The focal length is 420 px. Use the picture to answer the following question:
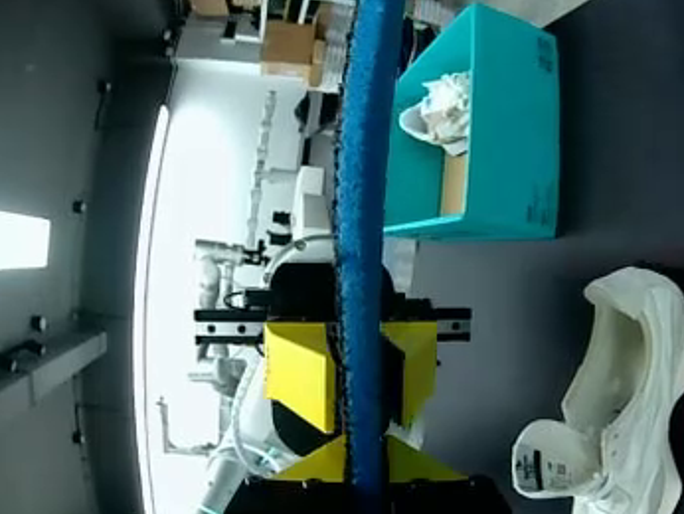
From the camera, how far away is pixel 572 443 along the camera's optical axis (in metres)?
0.27

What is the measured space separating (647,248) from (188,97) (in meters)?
5.12

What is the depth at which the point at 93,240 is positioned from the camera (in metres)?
4.38

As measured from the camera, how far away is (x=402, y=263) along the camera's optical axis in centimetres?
102.2

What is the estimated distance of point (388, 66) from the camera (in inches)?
2.69

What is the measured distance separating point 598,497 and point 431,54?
24.90 inches

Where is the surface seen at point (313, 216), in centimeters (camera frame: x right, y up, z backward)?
(-15.0, 21.3, -216.9)

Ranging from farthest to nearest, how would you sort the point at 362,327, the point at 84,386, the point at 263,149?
the point at 84,386 → the point at 263,149 → the point at 362,327

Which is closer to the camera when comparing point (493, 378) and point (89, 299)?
point (493, 378)

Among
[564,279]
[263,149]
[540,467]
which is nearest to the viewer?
[540,467]

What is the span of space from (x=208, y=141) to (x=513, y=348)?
4.67 m

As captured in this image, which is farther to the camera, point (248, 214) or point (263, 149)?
point (248, 214)

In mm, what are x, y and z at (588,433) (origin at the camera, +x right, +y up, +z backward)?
(202, -144, -276)

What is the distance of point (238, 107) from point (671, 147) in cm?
486.7

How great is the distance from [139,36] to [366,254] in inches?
221.14

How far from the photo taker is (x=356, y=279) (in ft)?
0.25

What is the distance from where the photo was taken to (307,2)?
145.94 inches

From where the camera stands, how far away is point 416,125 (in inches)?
27.87

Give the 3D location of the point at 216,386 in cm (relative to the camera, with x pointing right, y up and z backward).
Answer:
(-51.6, -51.7, -157.6)

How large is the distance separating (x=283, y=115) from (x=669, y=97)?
458.4 centimetres

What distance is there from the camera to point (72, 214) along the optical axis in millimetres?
4001

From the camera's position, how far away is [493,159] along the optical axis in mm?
447
